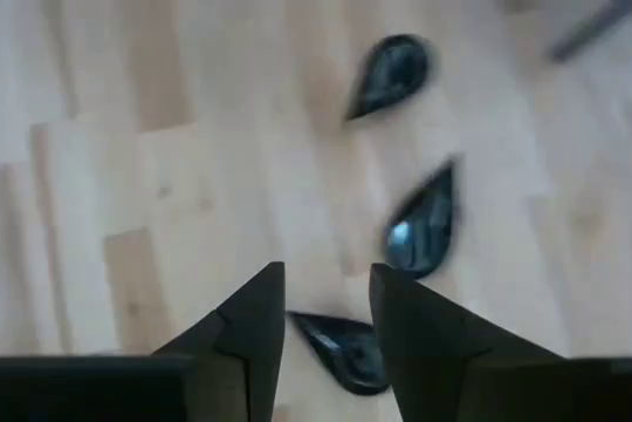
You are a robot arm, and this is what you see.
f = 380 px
Q: how should the end effector move to reach the teardrop black plate at x=393, y=75, relative to itself
Options: right 68 mm, then up 54 mm, then forward 211 mm | right 68 mm, then down 54 mm, then forward 211 mm | left 68 mm, then up 54 mm, then forward 211 mm | left 68 mm, then down 54 mm, then forward 211 mm
A: right 68 mm, then up 54 mm, then forward 211 mm
